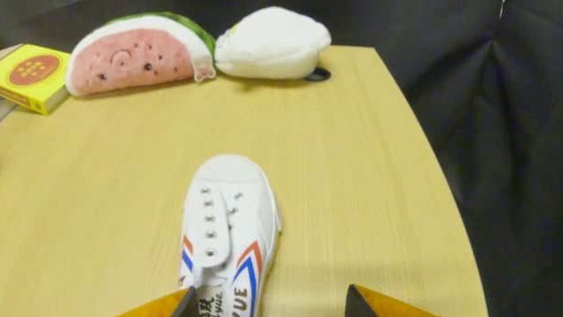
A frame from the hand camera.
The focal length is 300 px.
Find the distance between the wooden table @ (x=354, y=193) and the white canvas shoe @ (x=226, y=258). In millimetres, please. A rough figure will do. Number only.
166
Camera-to-watermelon-slice plush @ (x=136, y=54) range, in millimetres? A rough figure will do. Number only.
443
Work out how far the white canvas shoe @ (x=226, y=258) is from the camera's viewpoint. In millimetres, please. A rough figure will do. Number only.
191
Which is nearer in depth, the wooden table @ (x=354, y=193) or the white plush @ (x=272, y=44)?
wooden table
Let me check the distance from the white plush @ (x=272, y=44) to the watermelon-slice plush @ (x=136, y=54). In millimetres, please. A rough figure will do. Number only.
237
